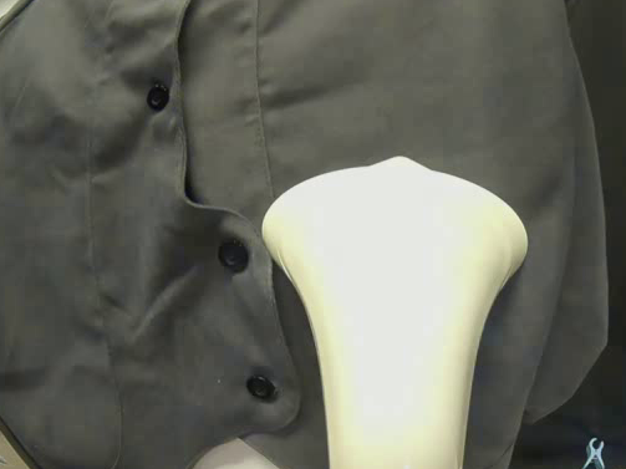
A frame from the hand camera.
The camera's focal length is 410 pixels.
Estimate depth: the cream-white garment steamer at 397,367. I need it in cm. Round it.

I'd say 11 centimeters.

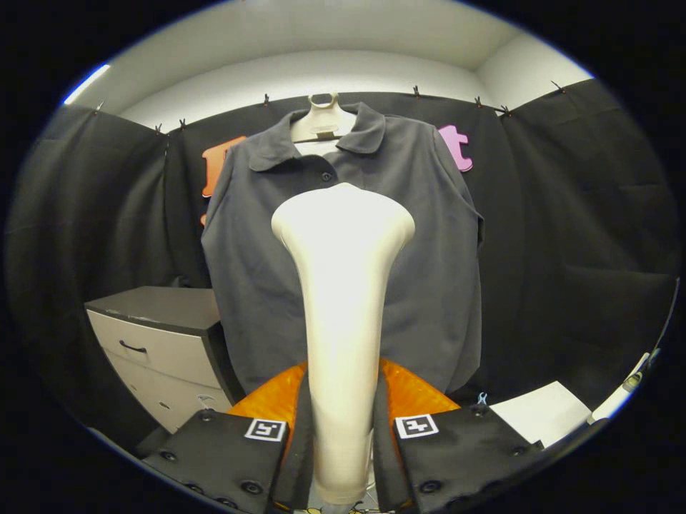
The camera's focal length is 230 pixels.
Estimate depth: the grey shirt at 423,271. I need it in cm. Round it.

I'd say 33 centimeters.

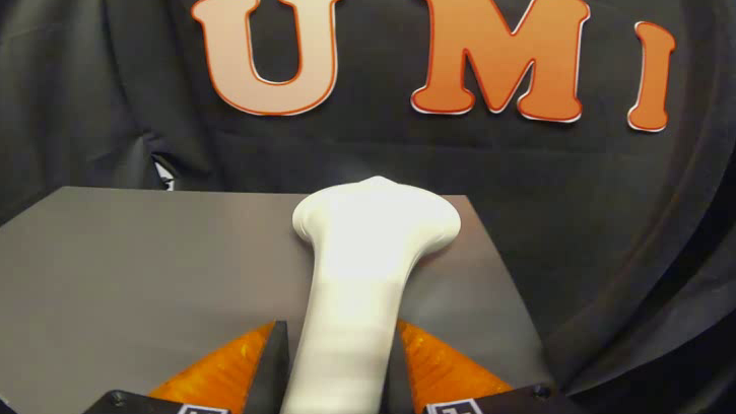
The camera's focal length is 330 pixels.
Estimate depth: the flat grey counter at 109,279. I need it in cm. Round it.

I'd say 19 centimeters.

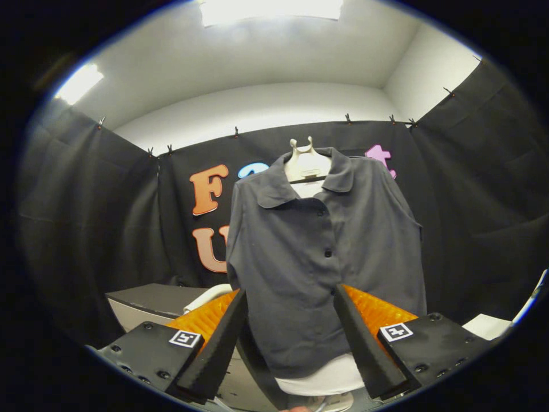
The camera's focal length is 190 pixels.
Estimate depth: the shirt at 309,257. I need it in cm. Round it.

I'd say 39 centimeters.

